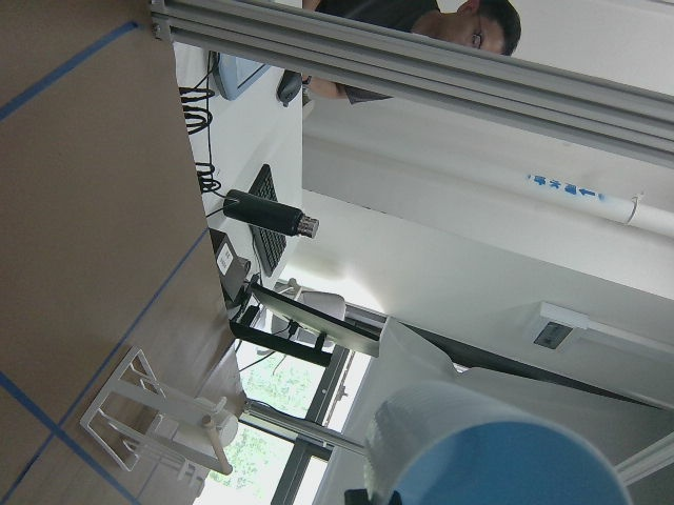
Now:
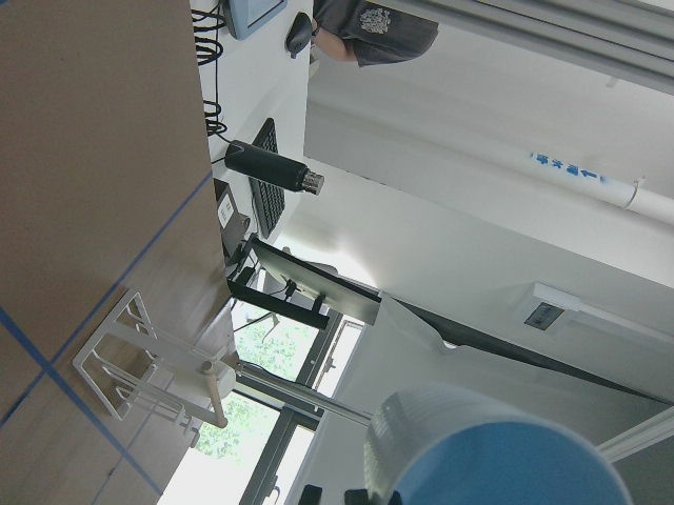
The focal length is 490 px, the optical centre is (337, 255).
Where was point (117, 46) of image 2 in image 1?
[109, 134]
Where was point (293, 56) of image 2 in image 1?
[285, 105]
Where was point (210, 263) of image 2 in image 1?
[211, 312]
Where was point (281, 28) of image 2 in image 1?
[270, 84]
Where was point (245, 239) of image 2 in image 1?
[248, 280]
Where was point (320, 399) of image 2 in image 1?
[330, 435]
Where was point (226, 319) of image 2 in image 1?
[231, 361]
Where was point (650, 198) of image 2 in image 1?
[650, 213]
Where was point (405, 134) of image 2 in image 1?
[403, 162]
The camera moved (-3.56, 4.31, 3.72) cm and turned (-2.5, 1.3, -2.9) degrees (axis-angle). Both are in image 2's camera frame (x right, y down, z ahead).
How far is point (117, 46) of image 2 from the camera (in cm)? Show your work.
In image 1: (109, 134)
Lens distortion: small
With the camera's turn undone = (109, 134) rotated by (2.5, -1.3, 2.9) degrees = (100, 98)
Parallax in y = 98 - 46 = 52 px
Pixels from centre = 98 - 255 = -157 px
Depth = (focal length × move down - pixels from centre × move ahead) / parallax = (490 × 4.31 - (-157) × 3.72) / 52 = (2111.9 - (-584.04)) / 52 = 2695.94 / 52 = 51.8 cm
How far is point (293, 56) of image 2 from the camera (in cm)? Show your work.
In image 1: (285, 105)
Lens distortion: small
With the camera's turn undone = (285, 105) rotated by (2.5, -1.3, 2.9) degrees = (281, 78)
Parallax in y = 78 - 56 = 22 px
Pixels from centre = 78 - 255 = -177 px
Depth = (focal length × move down - pixels from centre × move ahead) / parallax = (490 × 4.31 - (-177) × 3.72) / 22 = (2111.9 - (-658.44)) / 22 = 2770.34 / 22 = 125.9 cm
